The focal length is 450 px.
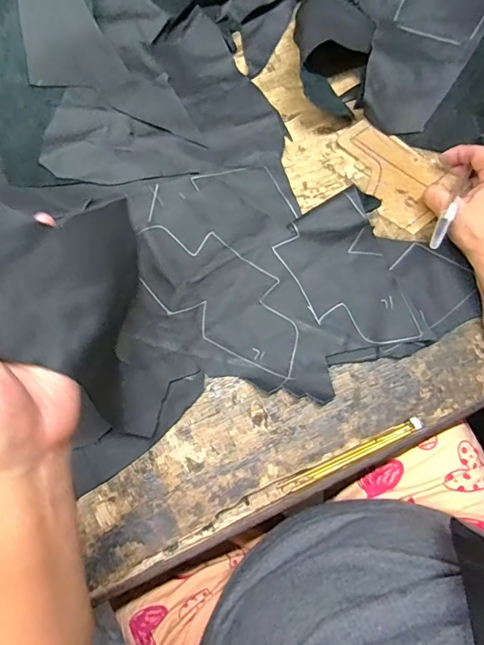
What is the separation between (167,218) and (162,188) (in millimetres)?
29

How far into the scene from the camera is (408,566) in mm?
336

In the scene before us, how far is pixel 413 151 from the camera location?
0.47 meters

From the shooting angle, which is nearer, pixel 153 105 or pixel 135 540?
pixel 135 540

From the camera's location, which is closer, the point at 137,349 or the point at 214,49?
the point at 137,349

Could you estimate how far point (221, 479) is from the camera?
15.36 inches

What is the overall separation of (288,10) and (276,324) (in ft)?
1.16

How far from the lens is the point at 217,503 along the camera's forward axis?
0.39m

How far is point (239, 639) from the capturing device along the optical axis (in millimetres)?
355

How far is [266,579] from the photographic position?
378 millimetres

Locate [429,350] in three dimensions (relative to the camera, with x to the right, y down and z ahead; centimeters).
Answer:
(17.4, 2.6, 42.3)

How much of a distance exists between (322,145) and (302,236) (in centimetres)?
11.6

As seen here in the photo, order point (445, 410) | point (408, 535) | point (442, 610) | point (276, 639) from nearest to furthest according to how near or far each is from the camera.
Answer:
point (442, 610) < point (276, 639) < point (408, 535) < point (445, 410)

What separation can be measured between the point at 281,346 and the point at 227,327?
53 mm

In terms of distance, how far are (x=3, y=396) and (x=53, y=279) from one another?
0.07 metres

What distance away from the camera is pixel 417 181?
46.0 centimetres

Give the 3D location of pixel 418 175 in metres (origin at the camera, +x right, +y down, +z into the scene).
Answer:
(0.179, -0.149, 0.461)

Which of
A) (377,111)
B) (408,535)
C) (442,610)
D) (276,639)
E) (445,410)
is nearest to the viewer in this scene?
(442,610)

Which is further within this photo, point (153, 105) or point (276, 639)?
point (153, 105)

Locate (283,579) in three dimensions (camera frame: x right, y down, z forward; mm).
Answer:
(33, 205, 361)

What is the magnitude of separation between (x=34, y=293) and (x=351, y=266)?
0.28 metres

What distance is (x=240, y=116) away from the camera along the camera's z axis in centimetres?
47.1

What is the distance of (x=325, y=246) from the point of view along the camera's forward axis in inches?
16.79
